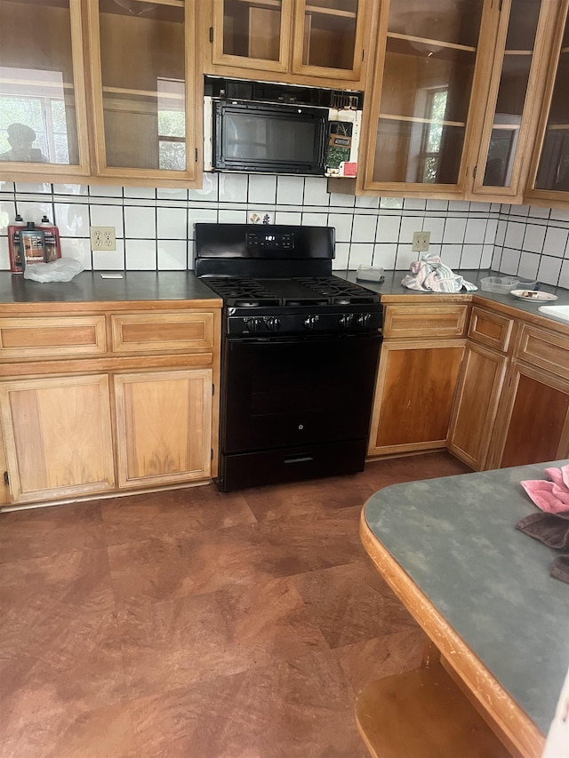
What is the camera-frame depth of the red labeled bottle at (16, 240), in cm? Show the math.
Edge pixels: (17, 214), (13, 273)
Physical size parallel to the image plane: about 24.9 cm
Size in pixels = sqrt((17 - 13)^2 + (273 - 214)^2) = 59 px
Focal length: about 550 px
Distance = focal length * physical size / size in pixels = 550 * 24.9 / 59 = 232.1 cm
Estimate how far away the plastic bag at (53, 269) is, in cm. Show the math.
Edge pixels: (23, 271), (83, 269)
Physical size parallel to the image plane: about 24.3 cm
Size in pixels = sqrt((83 - 23)^2 + (271 - 269)^2) = 60 px
Distance = focal length * physical size / size in pixels = 550 * 24.3 / 60 = 222.8 cm
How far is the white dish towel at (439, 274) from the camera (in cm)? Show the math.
Edge pixels: (400, 283), (476, 286)
Physical size parallel to the image plane: about 36.0 cm
Size in pixels = sqrt((476 - 400)^2 + (286 - 283)^2) = 76 px
Distance = focal length * physical size / size in pixels = 550 * 36.0 / 76 = 260.5 cm
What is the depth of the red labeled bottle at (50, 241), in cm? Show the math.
Edge pixels: (45, 215), (54, 261)
Physical size parallel to the image plane: about 20.1 cm
Size in pixels = sqrt((54 - 45)^2 + (261 - 215)^2) = 47 px
Distance = focal length * physical size / size in pixels = 550 * 20.1 / 47 = 235.2 cm
